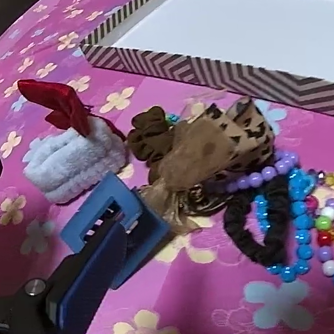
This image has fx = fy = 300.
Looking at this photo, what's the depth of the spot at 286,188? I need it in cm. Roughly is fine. 16 centimeters
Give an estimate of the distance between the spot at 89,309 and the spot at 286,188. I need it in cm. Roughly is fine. 12 centimeters
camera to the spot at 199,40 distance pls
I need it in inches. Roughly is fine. 13 inches
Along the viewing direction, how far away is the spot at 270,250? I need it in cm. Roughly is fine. 15 centimeters
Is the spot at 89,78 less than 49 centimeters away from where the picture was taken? yes
